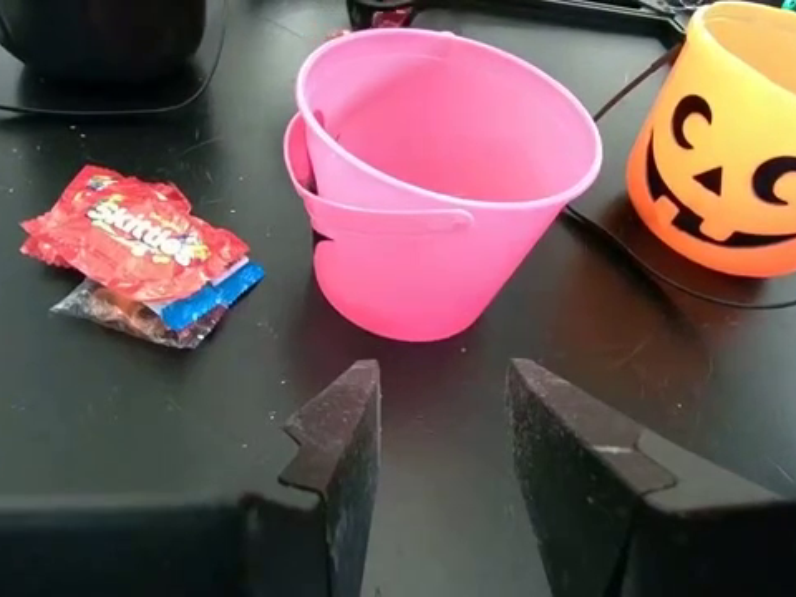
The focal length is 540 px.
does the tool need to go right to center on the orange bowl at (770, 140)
yes
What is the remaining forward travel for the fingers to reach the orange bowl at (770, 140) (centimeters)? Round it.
about 22 cm
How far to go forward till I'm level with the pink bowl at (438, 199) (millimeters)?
about 106 mm
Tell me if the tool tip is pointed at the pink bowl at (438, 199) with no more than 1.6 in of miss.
yes
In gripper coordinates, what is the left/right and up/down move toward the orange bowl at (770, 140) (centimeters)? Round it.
right 20 cm and up 3 cm
